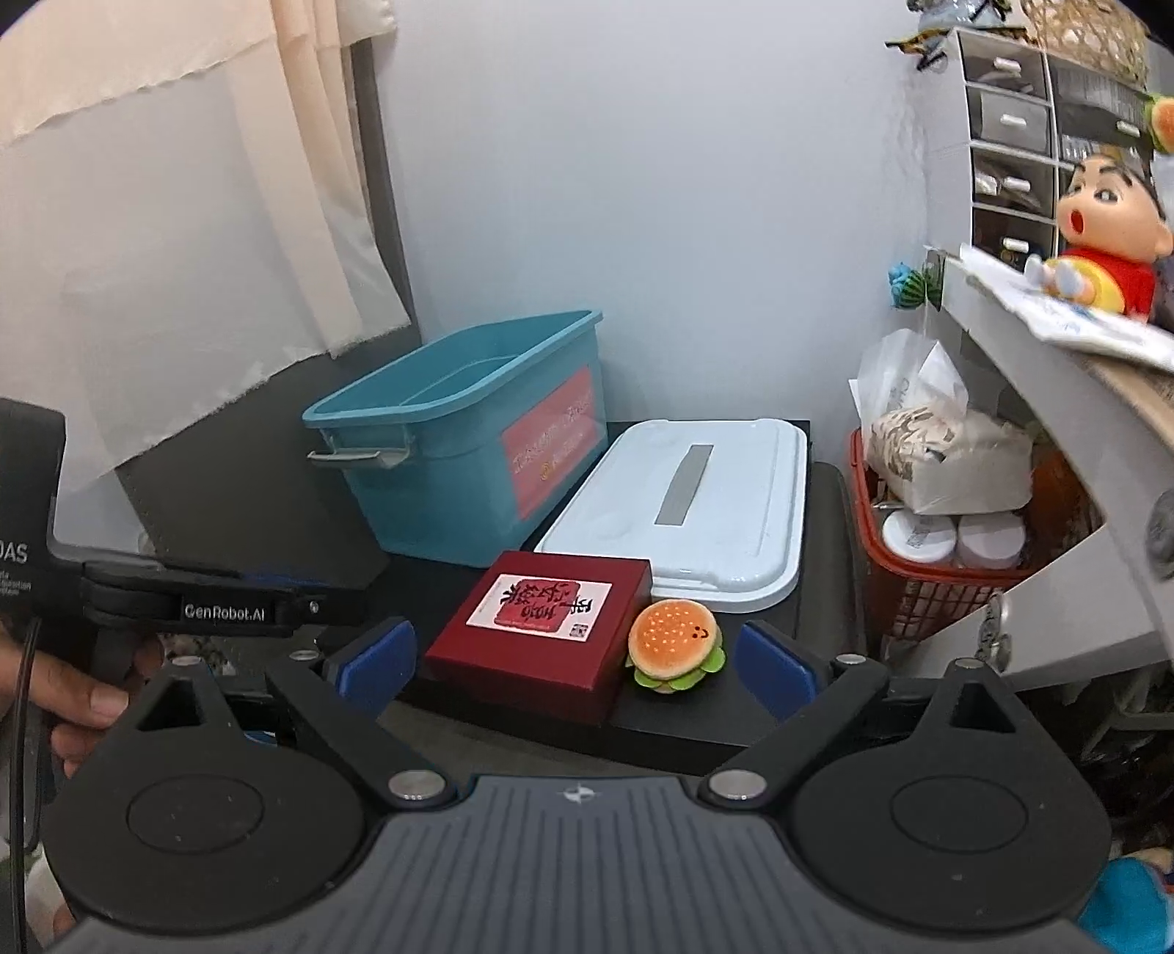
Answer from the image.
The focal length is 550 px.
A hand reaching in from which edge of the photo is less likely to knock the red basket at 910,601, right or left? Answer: left
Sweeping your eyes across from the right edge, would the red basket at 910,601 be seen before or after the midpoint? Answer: before
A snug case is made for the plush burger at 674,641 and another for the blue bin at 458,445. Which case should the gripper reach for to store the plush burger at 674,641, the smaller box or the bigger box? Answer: the smaller box
